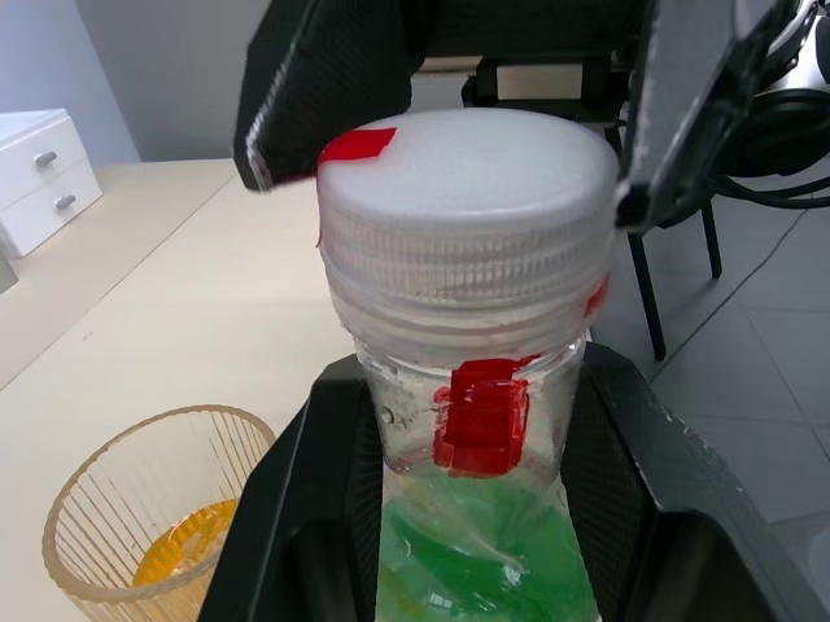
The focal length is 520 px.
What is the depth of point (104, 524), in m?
0.172
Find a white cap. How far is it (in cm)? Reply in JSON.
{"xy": [468, 219], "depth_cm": 5.0}
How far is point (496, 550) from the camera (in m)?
0.092
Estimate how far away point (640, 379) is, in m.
0.070
